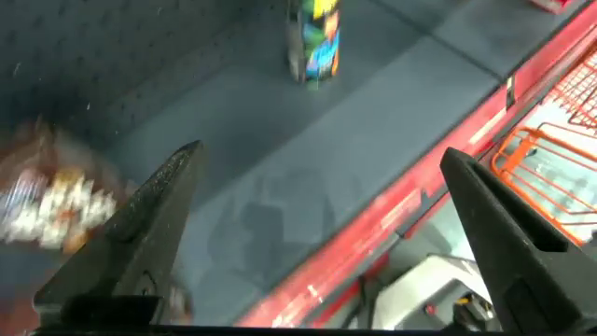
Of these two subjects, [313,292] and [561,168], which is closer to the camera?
[313,292]

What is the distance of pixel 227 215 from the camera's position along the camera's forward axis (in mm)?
349

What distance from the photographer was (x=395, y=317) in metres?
0.951

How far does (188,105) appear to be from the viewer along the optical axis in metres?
0.417

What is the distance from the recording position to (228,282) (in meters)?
0.319

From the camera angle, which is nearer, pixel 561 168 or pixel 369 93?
pixel 369 93

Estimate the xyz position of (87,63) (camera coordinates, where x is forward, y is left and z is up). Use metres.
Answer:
(0.324, 0.226, 0.115)

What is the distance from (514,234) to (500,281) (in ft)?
0.055

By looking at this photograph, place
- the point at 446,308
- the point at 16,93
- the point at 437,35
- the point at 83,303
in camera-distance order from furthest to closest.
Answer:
the point at 446,308
the point at 437,35
the point at 16,93
the point at 83,303

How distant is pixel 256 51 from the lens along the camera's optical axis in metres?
0.448

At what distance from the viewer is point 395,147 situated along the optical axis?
14.73 inches

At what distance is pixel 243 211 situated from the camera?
35.0cm

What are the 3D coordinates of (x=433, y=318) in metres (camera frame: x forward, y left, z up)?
(0.973, -0.432, -0.471)

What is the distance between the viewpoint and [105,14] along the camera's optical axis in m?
0.304

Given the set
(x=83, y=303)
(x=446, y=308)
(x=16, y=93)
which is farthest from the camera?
(x=446, y=308)

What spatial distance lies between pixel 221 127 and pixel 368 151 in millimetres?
191

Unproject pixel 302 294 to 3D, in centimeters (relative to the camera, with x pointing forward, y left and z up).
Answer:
(33.9, -0.5, -13.6)

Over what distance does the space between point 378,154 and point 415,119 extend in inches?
2.81

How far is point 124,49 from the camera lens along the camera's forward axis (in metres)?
0.339

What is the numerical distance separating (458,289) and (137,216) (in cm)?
114.3

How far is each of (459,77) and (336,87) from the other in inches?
6.61

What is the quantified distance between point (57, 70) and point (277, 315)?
342mm
